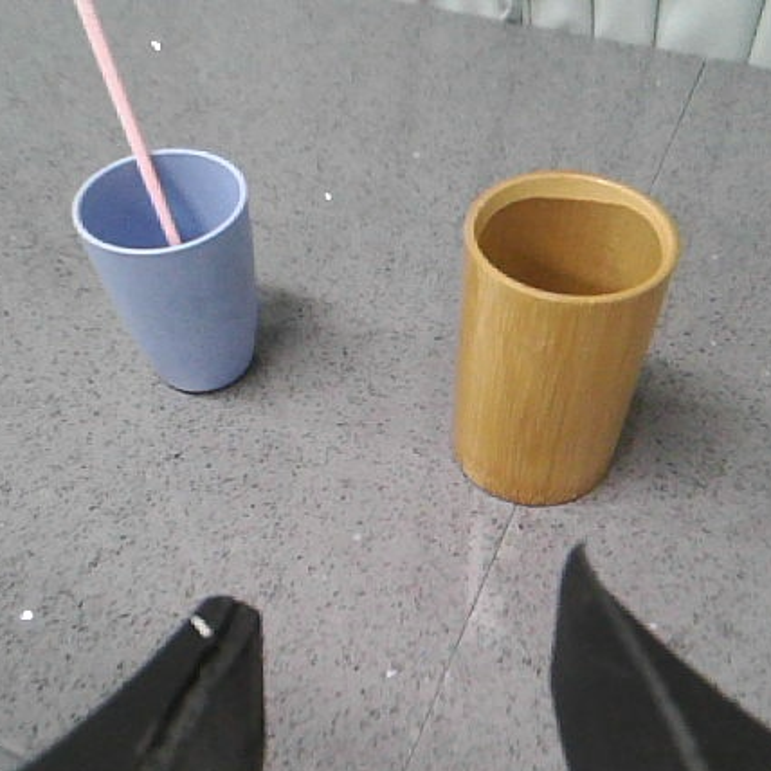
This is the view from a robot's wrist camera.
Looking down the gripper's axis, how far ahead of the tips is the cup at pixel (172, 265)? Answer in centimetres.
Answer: 28.8
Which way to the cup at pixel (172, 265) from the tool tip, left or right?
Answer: left
